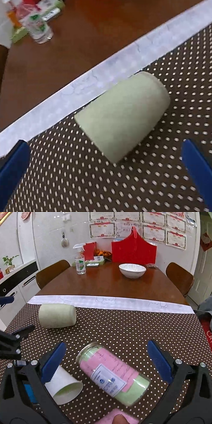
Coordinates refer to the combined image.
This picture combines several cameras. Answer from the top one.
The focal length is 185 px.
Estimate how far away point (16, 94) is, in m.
0.458
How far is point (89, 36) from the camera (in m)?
0.461
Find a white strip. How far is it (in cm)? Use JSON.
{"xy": [164, 32], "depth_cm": 34.3}
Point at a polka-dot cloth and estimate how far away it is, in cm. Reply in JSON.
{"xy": [133, 203], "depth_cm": 18.8}
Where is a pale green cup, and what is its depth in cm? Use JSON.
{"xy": [123, 114], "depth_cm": 19.7}
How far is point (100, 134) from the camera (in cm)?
18.9
